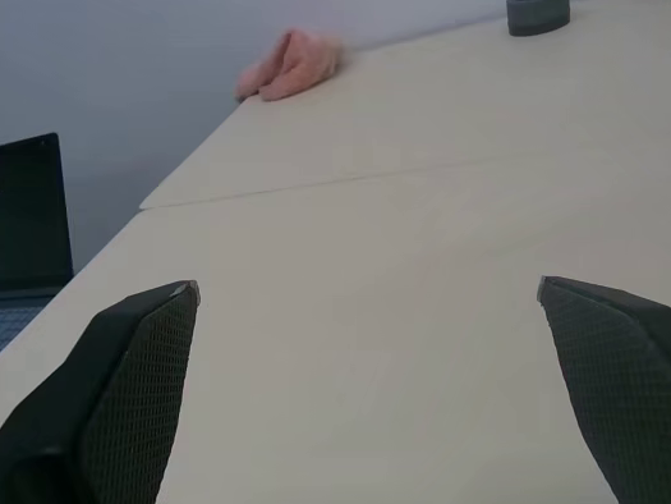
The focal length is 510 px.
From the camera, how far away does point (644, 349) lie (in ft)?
0.227

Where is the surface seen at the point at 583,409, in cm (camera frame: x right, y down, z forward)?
(4.3, 2.7, 8.7)

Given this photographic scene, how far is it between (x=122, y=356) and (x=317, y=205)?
0.305 meters

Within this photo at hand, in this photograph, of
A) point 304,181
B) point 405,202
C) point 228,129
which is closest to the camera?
point 405,202

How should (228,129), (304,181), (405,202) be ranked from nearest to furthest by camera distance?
(405,202), (304,181), (228,129)

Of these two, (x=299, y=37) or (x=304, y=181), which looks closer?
(x=304, y=181)

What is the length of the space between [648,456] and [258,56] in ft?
2.483

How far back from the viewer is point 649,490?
0.225ft

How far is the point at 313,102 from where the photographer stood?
0.585 metres

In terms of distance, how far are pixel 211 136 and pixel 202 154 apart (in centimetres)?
5.5

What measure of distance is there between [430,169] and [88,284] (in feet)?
0.875

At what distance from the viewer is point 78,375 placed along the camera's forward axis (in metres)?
0.063

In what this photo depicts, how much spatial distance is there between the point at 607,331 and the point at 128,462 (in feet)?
0.239

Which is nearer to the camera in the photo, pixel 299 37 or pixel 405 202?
pixel 405 202

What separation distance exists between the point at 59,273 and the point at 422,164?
58.5cm

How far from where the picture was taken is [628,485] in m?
0.074

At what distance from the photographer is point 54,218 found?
2.357ft

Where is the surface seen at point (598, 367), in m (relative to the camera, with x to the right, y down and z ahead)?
(0.043, 0.019, 0.081)

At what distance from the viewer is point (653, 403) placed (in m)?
0.068

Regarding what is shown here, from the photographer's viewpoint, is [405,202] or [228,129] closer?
[405,202]

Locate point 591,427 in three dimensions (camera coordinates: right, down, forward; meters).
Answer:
(0.043, 0.030, 0.084)

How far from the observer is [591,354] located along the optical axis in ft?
0.275

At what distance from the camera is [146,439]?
72 mm
